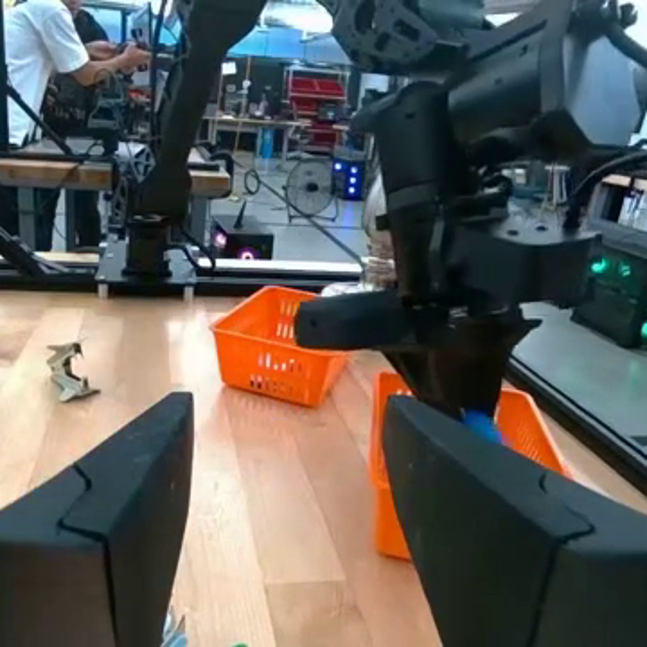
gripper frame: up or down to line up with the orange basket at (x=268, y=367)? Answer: Down
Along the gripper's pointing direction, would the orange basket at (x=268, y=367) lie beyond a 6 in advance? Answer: Yep
